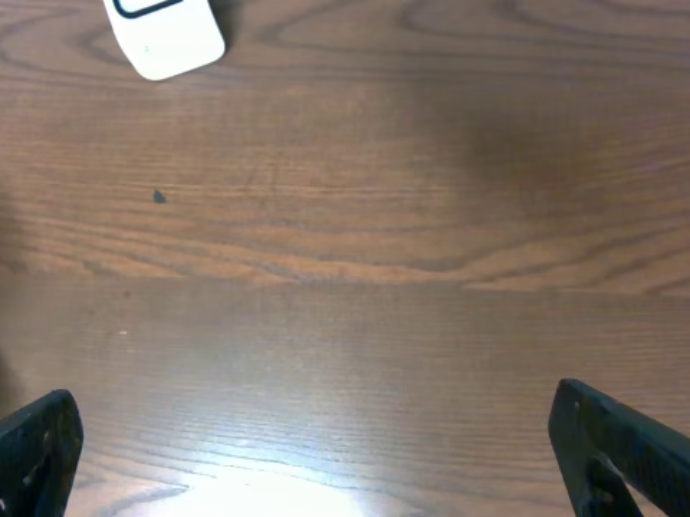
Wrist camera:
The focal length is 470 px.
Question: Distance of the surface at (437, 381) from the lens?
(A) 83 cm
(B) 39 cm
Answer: (B) 39 cm

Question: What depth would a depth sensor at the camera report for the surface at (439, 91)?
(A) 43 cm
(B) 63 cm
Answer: (A) 43 cm

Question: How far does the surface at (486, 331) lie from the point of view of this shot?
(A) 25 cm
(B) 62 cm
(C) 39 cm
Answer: (C) 39 cm

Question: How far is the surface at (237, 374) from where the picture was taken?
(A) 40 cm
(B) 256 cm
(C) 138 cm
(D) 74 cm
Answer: (A) 40 cm

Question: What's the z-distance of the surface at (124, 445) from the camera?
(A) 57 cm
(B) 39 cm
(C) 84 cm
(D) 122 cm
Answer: (B) 39 cm

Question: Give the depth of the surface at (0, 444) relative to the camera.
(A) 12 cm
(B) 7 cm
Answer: (B) 7 cm

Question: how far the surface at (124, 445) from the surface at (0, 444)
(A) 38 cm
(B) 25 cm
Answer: (A) 38 cm

